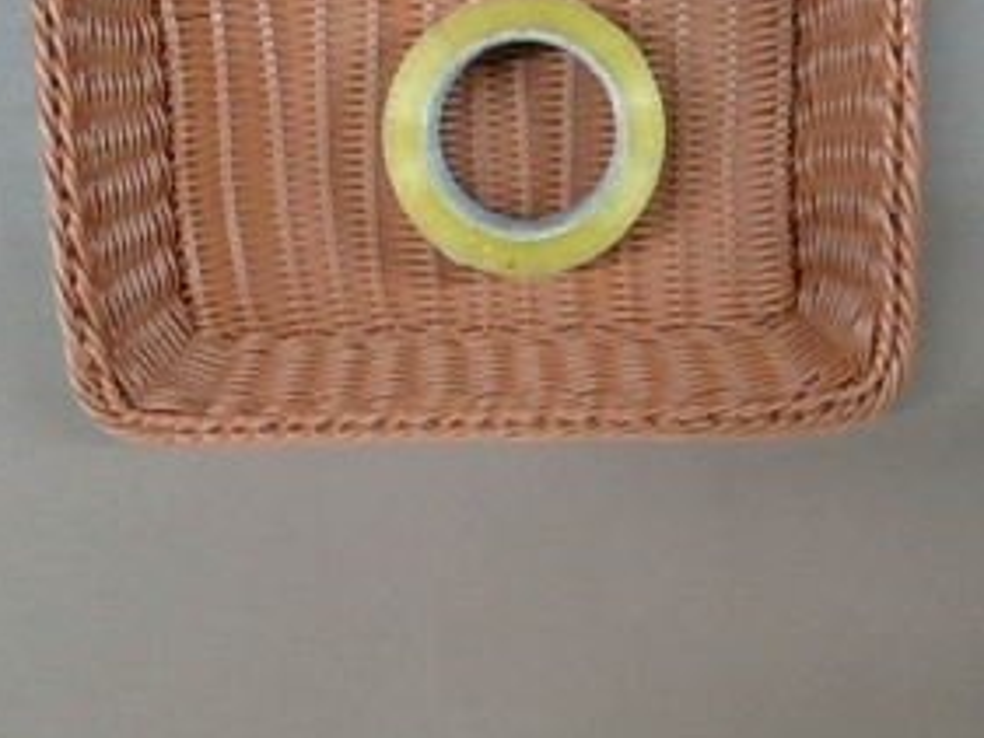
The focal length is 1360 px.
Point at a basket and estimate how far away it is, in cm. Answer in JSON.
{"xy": [99, 155], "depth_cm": 56.6}
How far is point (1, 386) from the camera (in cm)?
62.6
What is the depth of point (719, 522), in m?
0.624
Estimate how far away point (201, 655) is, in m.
0.643
